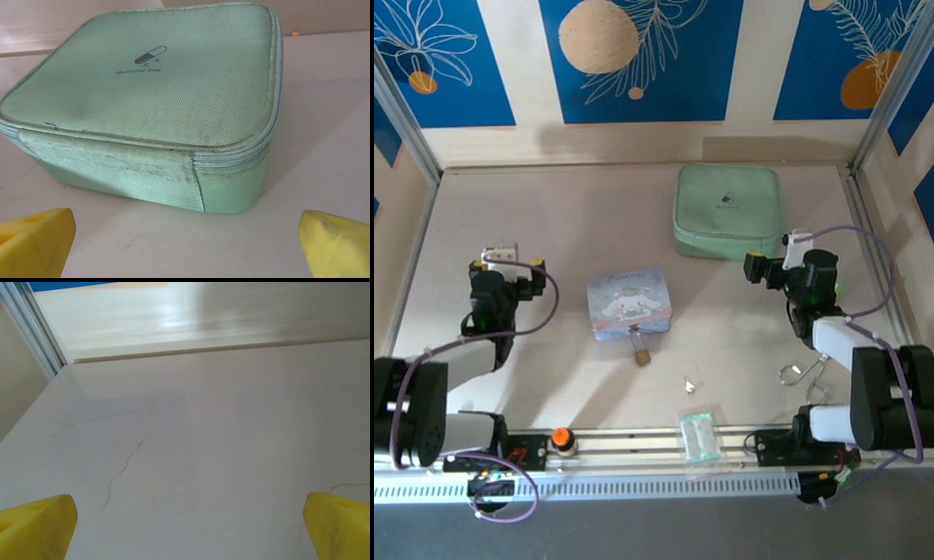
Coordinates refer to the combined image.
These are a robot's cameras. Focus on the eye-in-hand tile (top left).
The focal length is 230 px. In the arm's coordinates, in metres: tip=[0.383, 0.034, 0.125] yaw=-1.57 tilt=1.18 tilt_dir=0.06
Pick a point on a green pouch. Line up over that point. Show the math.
Green pouch: pixel (157, 110)
Where the gripper would land: (205, 274)
Error right in the picture ≈ -0.026 m
Error up in the picture ≈ 0.094 m
Picture right, in the arm's axes = (cos(yaw), sin(yaw)) = (cos(-1.57), sin(-1.57)) = (0.001, -1.000)
Picture up, in the arm's axes = (-sin(yaw), cos(yaw)) = (1.000, 0.001)
Move = error right × picture right + error up × picture up = -0.026 × (0.001, -1.000) + 0.094 × (1.000, 0.001) = (0.094, 0.026) m
New position = tip + move = (0.383, 0.034) + (0.094, 0.026) = (0.477, 0.060) m
Length of the move = √(0.094² + 0.026²) = 0.098 m
Lined up to begin with (within 0.02 m)? 0.098 ≥ 0.02, so no
